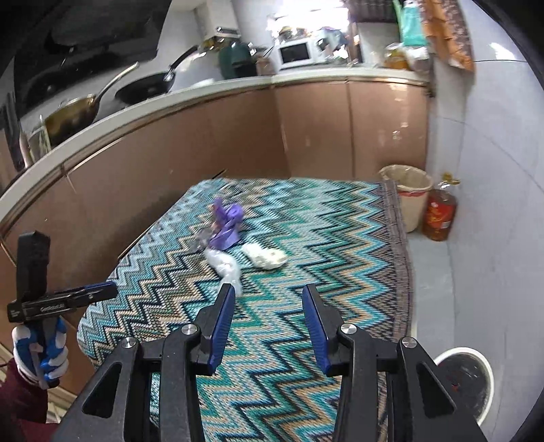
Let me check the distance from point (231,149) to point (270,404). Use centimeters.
92.2
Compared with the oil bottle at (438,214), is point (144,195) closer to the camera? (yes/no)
yes
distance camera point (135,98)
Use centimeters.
67.9
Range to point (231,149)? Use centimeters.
87.4
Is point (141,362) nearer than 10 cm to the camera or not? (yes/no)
yes
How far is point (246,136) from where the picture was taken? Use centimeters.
94.6
